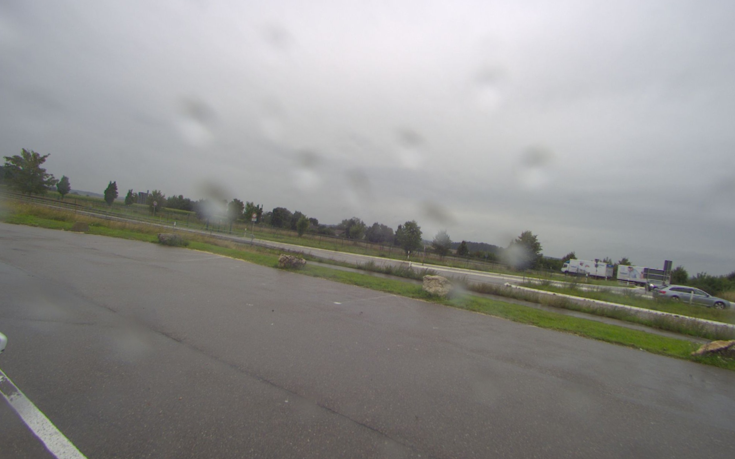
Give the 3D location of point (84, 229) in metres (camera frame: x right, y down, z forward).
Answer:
(-12.77, 0.01, 17.60)

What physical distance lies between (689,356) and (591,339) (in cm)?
162

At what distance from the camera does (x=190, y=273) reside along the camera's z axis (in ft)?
32.6

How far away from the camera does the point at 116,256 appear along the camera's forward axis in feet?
37.1

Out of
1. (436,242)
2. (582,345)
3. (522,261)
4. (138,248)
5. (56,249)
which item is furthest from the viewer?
(436,242)

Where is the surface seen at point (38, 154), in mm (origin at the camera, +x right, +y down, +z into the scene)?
(-49829, -10930, 59366)

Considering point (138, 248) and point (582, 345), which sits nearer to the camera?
point (582, 345)

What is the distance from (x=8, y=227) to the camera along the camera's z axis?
1583 centimetres

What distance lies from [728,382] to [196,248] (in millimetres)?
16683

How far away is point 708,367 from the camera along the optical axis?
6.66 meters

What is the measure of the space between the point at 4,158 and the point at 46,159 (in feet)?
16.2

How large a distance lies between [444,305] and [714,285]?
283 ft

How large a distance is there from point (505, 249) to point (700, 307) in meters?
39.0

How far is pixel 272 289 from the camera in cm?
898

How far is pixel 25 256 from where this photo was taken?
372 inches

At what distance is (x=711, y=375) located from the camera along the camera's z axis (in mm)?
6237

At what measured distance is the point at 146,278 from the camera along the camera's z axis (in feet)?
28.0

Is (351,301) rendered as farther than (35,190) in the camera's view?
No

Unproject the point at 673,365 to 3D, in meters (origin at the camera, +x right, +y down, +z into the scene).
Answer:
(5.14, 2.20, 6.40)

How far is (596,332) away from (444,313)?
11.0ft

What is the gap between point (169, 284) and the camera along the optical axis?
808 centimetres

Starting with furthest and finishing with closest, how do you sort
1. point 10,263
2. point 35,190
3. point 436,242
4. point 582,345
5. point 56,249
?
point 436,242 > point 35,190 > point 56,249 > point 10,263 > point 582,345

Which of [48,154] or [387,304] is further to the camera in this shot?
[48,154]
